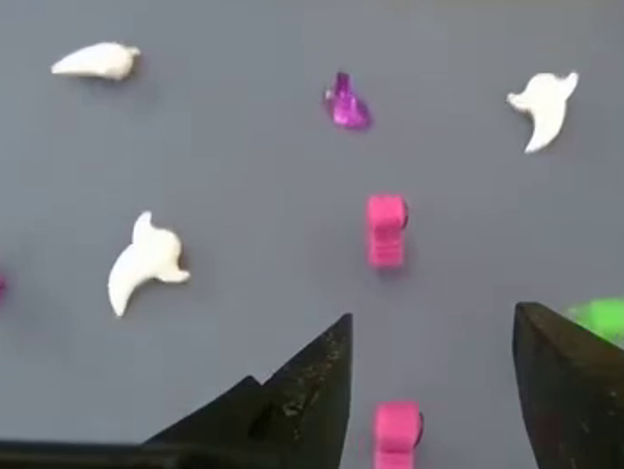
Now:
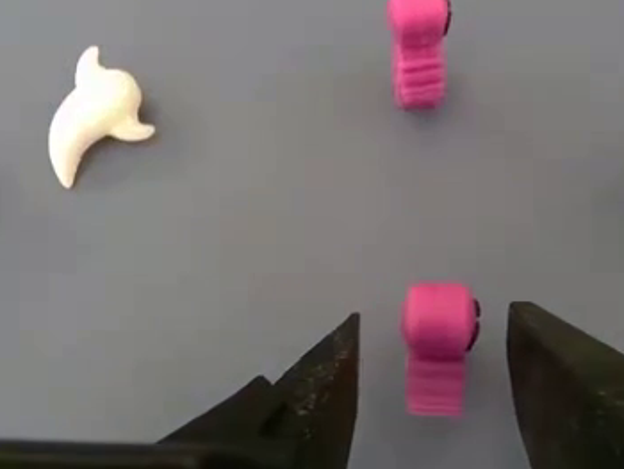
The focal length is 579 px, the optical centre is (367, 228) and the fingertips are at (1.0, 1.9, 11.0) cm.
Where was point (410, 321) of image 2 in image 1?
[377, 426]
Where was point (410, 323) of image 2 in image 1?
[377, 427]
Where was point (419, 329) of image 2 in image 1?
[383, 431]
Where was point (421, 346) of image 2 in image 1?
[384, 442]
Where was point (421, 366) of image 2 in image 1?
[384, 456]
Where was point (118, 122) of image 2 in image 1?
[162, 268]
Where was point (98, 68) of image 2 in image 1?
[151, 229]
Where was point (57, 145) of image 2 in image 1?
[115, 284]
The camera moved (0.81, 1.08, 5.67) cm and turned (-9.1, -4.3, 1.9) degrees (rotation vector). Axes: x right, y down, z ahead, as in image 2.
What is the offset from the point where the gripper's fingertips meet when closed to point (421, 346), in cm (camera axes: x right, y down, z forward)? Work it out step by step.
In image 1: (384, 442)
Lens distortion: small, but the shift is too small to rely on once the turn is undone
Estimated depth ≈ 9.3 cm
Right of the camera = (x − centre x) × depth / focal length = (421 − 367) × 9.3 / 579 = 0.9 cm
Down from the camera = (y − centre y) × depth / focal length = (346 − 228) × 9.3 / 579 = 1.9 cm
From the fingertips = (right, down, depth) − fingertips = (0.9, 1.9, 9.3) − (1.0, 1.9, 11.0) = (-0.1, 0.0, -1.7) cm
Would closing now pinch that exact spot? yes
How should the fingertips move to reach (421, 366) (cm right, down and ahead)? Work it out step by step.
In image 1: (384, 456)
Lens distortion: small
Without the rotation = (384, 456) rotated by (9.1, 4.3, -1.9) degrees = (432, 355)
Disparity in x = 432 − 421 = 11 px
Pixels from centre = 432 − 367 = 65 px
Depth = (focal length × move right − pixels from centre × move ahead) / disparity = (579 × 0.81 − 65 × 5.67) / 11 = (468.99 − 368.55) / 11 = 100.44 / 11 = 9.1 cm
Right of the camera = (x − centre x) × depth / focal length = (421 − 367) × 9.1 / 579 = 0.8 cm
Down from the camera = (y − centre y) × depth / focal length = (366 − 228) × 9.1 / 579 = 2.2 cm
From the fingertips = (right, down, depth) − fingertips = (0.8, 2.2, 9.1) − (1.0, 1.9, 11.0) = (-0.2, 0.3, -1.9) cm
Would closing now pinch that exact spot? yes
